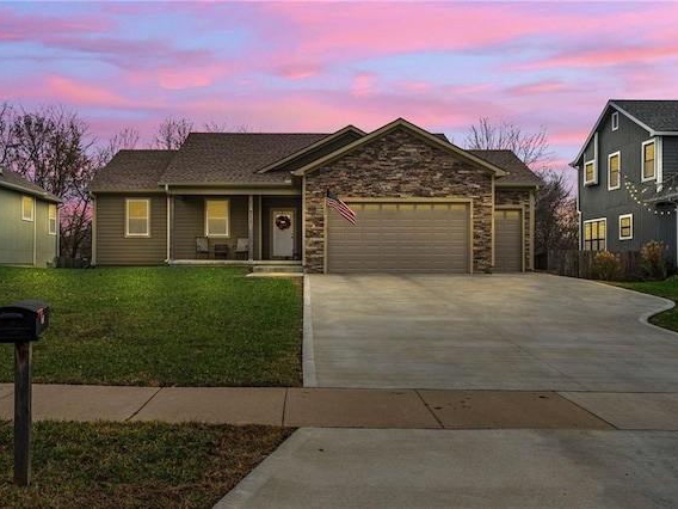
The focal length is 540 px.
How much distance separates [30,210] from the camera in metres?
24.7

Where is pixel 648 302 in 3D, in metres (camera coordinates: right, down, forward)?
(7.20, 1.12, 12.78)

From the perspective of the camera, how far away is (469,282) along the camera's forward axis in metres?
16.0

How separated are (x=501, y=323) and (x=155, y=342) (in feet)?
20.1

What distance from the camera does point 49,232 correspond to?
2728 centimetres

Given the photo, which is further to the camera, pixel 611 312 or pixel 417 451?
pixel 611 312

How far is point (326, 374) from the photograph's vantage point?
675 cm

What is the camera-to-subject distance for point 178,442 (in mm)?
4244

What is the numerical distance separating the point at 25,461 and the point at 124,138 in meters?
41.3

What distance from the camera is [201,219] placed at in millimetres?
21827

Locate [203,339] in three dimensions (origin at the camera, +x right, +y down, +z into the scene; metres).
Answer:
(-2.03, 1.28, 8.11)

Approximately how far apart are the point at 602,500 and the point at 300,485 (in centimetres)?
200

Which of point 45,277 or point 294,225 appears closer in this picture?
point 45,277

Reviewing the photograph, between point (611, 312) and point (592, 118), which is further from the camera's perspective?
point (592, 118)

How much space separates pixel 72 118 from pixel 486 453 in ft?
129

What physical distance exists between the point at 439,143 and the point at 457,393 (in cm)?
1364

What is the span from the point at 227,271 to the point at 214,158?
6.90m

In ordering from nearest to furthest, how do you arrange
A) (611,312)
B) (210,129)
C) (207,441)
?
(207,441) → (611,312) → (210,129)

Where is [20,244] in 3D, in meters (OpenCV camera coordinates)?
(-13.93, -0.45, 23.55)

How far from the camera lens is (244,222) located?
71.7ft

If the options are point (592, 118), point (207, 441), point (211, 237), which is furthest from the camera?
point (592, 118)

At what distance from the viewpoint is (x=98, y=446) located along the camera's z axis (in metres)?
4.12

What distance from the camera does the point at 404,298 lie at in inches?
507
